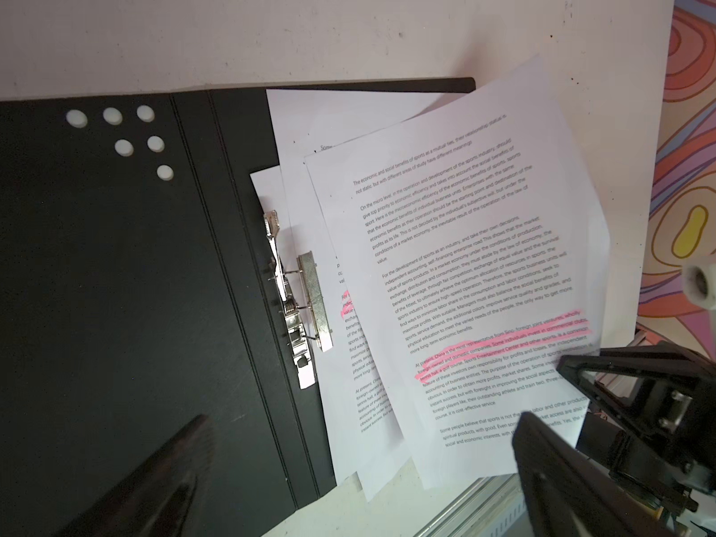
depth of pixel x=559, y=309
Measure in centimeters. around 24.6 centimeters
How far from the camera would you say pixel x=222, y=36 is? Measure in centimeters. around 17.5 centimeters
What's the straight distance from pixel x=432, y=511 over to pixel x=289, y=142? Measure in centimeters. around 41.3 centimeters
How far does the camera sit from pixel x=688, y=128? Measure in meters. around 0.524 meters
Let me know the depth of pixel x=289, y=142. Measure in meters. around 0.203 meters
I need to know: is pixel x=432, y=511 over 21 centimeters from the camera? yes
